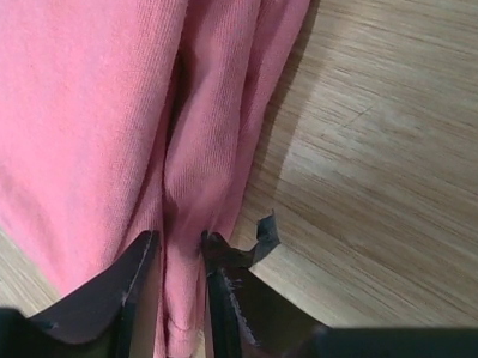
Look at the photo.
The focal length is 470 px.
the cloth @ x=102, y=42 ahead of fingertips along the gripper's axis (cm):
3.5
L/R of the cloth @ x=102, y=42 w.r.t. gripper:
left
